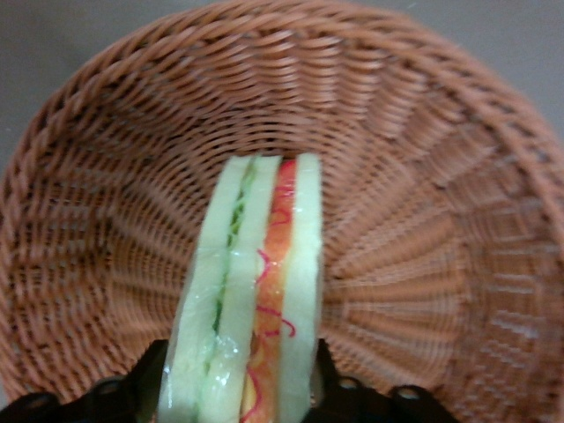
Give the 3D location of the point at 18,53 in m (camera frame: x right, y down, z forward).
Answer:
(-0.162, -0.099, 0.208)

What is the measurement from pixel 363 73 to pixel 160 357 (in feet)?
0.480

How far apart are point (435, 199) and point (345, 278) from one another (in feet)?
0.216

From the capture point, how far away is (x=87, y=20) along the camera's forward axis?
201mm

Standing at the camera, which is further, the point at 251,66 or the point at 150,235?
the point at 150,235

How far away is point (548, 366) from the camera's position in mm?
153

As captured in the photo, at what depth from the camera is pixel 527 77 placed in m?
0.182

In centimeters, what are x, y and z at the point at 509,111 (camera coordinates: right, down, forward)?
(8.9, -4.1, 13.4)

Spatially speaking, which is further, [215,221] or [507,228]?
[507,228]

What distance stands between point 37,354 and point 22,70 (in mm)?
169

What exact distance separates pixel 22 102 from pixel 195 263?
178mm

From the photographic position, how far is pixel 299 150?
18.7cm

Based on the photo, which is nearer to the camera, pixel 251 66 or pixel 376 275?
pixel 251 66

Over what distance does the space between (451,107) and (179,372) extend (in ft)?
0.477

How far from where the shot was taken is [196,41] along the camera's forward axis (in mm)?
146

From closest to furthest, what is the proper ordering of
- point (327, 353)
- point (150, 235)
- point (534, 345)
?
point (327, 353), point (534, 345), point (150, 235)

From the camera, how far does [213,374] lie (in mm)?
105

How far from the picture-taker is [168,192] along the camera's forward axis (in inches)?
7.86

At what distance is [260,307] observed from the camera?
0.114 m

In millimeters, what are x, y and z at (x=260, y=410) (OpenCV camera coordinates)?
(-7, 59, 103)

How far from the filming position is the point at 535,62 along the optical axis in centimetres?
18.1

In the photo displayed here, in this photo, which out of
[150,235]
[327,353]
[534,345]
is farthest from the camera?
[150,235]

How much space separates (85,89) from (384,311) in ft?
0.621
